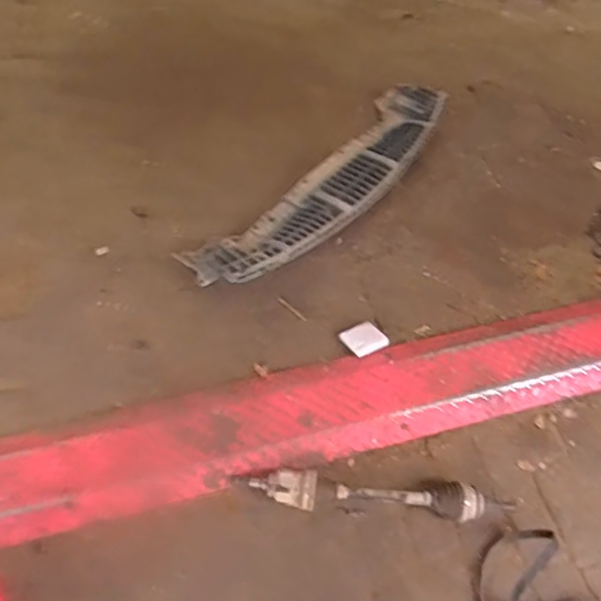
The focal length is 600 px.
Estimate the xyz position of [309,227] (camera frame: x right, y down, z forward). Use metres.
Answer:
(0.027, -0.208, 1.705)

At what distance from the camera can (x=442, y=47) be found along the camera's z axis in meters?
2.245

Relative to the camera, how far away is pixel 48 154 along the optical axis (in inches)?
78.34

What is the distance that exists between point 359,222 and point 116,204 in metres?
0.765

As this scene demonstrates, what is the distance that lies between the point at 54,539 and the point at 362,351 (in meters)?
0.855

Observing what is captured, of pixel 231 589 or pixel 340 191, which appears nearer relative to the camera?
pixel 231 589

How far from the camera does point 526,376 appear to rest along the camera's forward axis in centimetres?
150.9

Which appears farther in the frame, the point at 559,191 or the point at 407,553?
the point at 559,191

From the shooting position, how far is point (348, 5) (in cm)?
238.0

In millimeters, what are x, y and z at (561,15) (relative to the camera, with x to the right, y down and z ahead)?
(997, -1090, 2277)

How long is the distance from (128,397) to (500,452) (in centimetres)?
96.5

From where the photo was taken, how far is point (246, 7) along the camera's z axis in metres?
2.337

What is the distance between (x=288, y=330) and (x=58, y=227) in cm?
80.2

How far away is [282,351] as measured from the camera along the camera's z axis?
5.388 ft

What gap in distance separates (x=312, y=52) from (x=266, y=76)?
22.9cm

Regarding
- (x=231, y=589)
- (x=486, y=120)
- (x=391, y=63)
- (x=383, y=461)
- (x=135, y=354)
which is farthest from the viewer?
(x=391, y=63)

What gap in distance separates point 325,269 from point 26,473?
36.37 inches

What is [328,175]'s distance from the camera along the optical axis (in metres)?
1.875

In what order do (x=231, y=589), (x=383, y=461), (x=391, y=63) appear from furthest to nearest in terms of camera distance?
(x=391, y=63), (x=383, y=461), (x=231, y=589)

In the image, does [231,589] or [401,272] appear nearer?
[231,589]

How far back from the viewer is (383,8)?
2368 millimetres

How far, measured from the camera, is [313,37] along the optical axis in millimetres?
2268

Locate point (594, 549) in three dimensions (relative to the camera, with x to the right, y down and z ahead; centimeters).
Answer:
(65.1, 55.1, 131.8)
